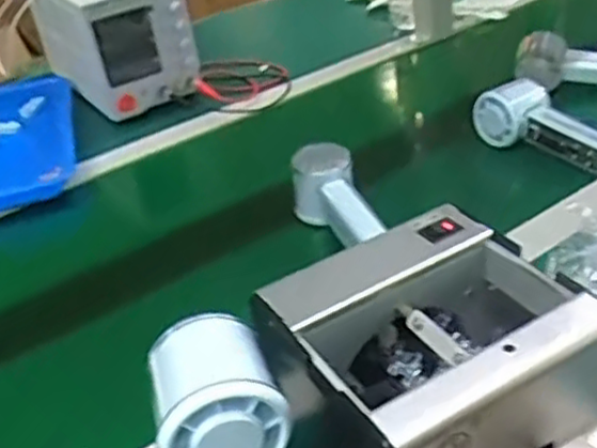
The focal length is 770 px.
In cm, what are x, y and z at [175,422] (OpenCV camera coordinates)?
(-5.1, 8.2, 32.0)

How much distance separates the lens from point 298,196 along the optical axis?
69.2 centimetres

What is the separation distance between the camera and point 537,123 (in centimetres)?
72.0

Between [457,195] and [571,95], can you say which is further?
[457,195]

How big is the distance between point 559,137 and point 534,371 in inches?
17.54

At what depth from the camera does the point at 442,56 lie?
1.017 metres

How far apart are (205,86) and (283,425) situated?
2.189 feet

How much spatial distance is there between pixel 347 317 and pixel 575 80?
22.98 inches

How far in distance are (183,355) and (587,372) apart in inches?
7.30

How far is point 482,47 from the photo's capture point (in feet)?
3.285

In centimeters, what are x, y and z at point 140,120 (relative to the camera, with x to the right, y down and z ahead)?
(-18.7, -12.3, 91.8)

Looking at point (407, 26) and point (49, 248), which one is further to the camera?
point (407, 26)

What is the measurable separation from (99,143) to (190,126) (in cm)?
11.4

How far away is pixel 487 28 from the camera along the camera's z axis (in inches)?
39.04

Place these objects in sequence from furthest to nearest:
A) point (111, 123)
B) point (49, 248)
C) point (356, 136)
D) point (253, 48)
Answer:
point (253, 48)
point (356, 136)
point (111, 123)
point (49, 248)

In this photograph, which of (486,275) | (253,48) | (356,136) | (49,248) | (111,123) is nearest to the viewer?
(486,275)

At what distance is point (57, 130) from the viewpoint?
89.1cm

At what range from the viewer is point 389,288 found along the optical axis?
369 mm

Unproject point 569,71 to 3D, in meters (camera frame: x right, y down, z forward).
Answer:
(0.296, -0.167, 0.823)

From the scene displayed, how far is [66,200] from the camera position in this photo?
83.4cm

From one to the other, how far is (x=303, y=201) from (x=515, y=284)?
0.331 m

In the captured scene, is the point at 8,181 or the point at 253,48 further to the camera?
the point at 253,48

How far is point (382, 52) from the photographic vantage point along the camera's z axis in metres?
1.080
